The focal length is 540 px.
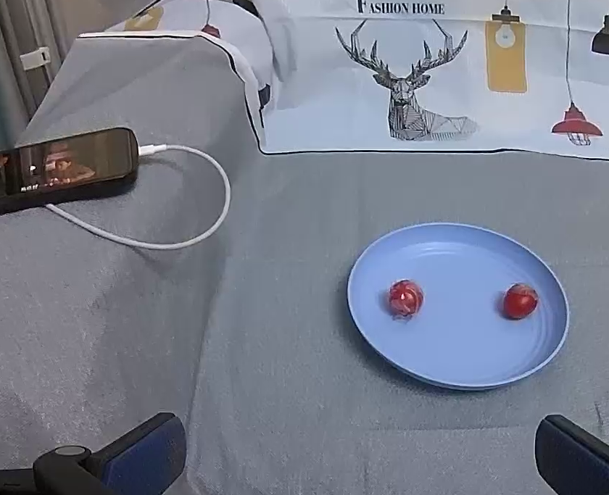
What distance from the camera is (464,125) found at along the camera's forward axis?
27.53 inches

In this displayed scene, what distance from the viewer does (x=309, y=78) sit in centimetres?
72.5

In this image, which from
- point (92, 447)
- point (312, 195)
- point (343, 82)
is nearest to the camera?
point (92, 447)

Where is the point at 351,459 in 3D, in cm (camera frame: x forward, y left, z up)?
(36.7, -3.2, -15.2)

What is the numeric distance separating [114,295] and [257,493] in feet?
0.556

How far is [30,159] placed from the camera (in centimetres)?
37.9

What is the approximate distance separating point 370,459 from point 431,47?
57.7 centimetres

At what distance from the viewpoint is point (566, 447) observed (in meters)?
0.109

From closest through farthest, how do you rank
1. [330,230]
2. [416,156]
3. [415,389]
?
[415,389] < [330,230] < [416,156]

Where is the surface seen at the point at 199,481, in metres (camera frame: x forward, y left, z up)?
(0.361, 0.079, -0.167)

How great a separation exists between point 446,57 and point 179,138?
442 millimetres

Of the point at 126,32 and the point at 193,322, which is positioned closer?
the point at 193,322

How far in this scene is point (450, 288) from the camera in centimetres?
48.1

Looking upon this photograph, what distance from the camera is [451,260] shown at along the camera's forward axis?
507mm

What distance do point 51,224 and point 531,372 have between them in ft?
1.209

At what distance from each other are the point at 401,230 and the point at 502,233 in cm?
11.9

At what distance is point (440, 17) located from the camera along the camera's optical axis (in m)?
0.703

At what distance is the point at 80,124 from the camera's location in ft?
1.423

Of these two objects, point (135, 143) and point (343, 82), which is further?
point (343, 82)

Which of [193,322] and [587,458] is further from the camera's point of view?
[193,322]

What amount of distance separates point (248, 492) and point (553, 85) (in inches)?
26.61

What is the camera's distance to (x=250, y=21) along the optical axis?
0.672m

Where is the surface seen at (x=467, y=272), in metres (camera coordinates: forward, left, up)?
(0.495, -0.154, -0.022)
